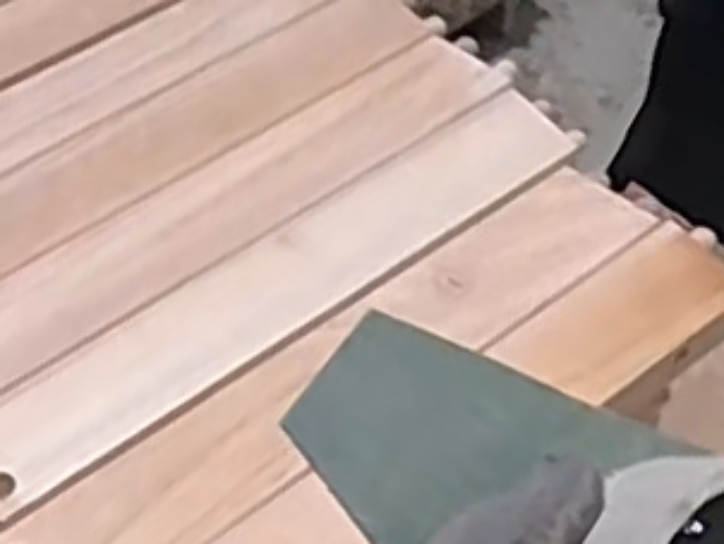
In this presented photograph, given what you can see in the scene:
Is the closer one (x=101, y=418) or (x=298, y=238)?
(x=101, y=418)

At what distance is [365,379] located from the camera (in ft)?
0.981

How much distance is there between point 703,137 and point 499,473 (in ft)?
3.117

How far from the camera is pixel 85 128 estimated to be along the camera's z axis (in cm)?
53.7

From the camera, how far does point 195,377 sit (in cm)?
45.9

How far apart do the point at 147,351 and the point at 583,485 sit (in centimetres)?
21.6

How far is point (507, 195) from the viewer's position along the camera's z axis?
0.526m

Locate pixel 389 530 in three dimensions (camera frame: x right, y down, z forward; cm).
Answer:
(0.6, 5.6, 29.2)

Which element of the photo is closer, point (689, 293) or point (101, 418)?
point (101, 418)

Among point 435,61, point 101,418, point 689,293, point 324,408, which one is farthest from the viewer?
point 435,61

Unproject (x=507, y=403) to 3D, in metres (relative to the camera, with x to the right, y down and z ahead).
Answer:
(0.033, 0.030, 0.307)

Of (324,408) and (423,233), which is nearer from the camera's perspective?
(324,408)

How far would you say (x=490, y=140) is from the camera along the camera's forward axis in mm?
543

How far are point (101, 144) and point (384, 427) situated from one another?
0.889ft

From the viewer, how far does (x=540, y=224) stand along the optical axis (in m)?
0.516

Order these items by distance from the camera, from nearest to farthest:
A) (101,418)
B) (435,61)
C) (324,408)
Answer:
(324,408)
(101,418)
(435,61)

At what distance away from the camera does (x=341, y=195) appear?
0.522 m

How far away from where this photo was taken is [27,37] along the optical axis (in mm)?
573

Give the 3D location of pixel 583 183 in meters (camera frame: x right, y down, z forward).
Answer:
(0.085, -0.034, 0.534)

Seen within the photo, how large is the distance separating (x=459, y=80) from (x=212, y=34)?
0.352 ft

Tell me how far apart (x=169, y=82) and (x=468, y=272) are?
6.01 inches

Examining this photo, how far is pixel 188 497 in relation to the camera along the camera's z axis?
16.87 inches

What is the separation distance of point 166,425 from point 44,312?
0.066 m
